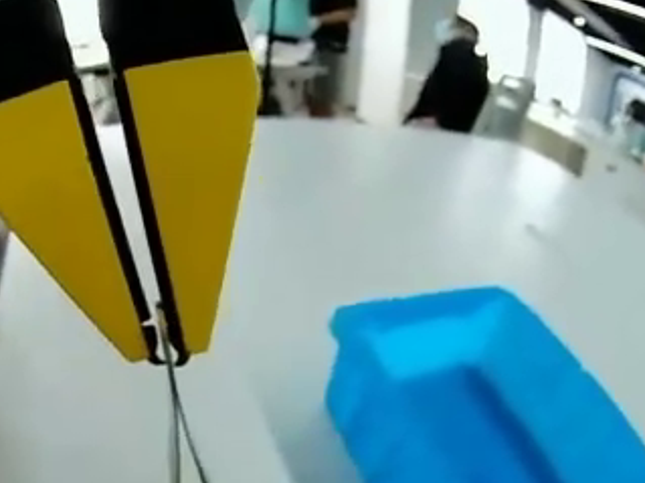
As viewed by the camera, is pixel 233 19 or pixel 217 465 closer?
pixel 233 19

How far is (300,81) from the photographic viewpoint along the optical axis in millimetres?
2377

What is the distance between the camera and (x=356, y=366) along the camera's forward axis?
0.17 meters

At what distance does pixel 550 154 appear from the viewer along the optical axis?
2.84 metres

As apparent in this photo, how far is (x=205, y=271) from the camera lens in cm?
6.3

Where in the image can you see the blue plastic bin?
[500,465]

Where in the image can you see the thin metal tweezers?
(178,457)

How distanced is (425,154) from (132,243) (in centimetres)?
54.8

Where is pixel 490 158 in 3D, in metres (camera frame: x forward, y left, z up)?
(0.838, -0.356, 0.177)

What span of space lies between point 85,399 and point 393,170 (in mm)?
504

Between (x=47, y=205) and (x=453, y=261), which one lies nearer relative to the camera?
(x=47, y=205)

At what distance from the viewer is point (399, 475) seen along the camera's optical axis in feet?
0.48

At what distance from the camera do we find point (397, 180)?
55.2 centimetres

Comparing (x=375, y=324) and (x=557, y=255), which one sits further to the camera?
(x=557, y=255)

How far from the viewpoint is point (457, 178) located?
24.90 inches

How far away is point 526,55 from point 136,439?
19.271 ft

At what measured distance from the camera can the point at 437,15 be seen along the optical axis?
3.55 metres

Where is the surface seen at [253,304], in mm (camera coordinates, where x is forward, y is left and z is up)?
(267, 43, -40)

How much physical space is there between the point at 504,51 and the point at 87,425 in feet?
18.22
